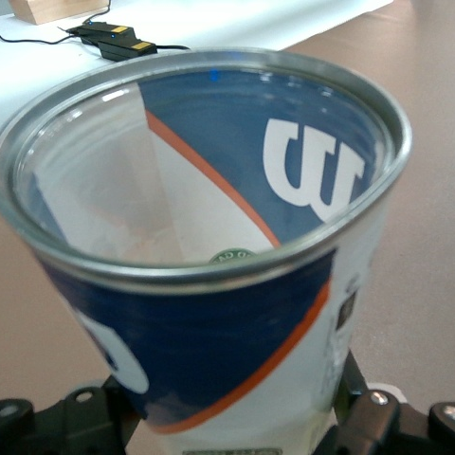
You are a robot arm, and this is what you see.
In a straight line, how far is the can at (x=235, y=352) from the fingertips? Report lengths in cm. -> That's about 9.4cm.
